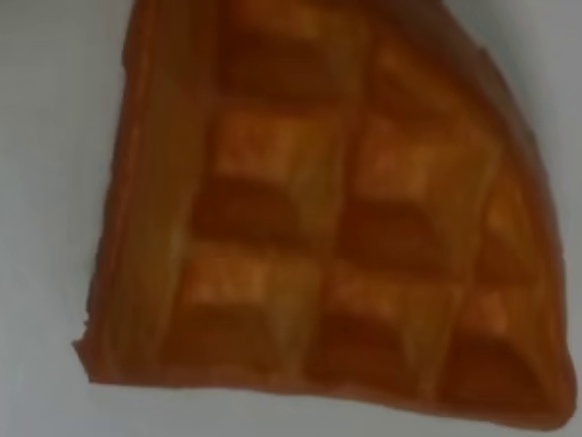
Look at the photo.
Input: Of the two, the spot at pixel (x=308, y=198) and the spot at pixel (x=490, y=59), which is closest to the camera?
Output: the spot at pixel (x=308, y=198)
Input: Not the pixel distance, the real one: how far is the spot at pixel (x=490, y=59) from the spot at pixel (x=581, y=379)? (Unit: cm)
Output: approx. 7.2 cm
Input: Identify the one closer to the camera: the spot at pixel (x=581, y=379) or the spot at pixel (x=245, y=388).
Output: the spot at pixel (x=245, y=388)
Input: Distance of the spot at pixel (x=506, y=97) from the lens? (Unit: cm)
Output: approx. 20.2 cm
Input: Find the distance between the spot at pixel (x=26, y=55) and the camera. (Unit: cm)
Output: approx. 19.2 cm
Input: How far away from the viewer does the spot at pixel (x=38, y=204) sit? (Unit: cm)
Output: approx. 20.0 cm
Input: Distance from the spot at pixel (x=38, y=204) to the spot at pixel (x=26, y=55)? (Unit: cm)
Output: approx. 2.5 cm
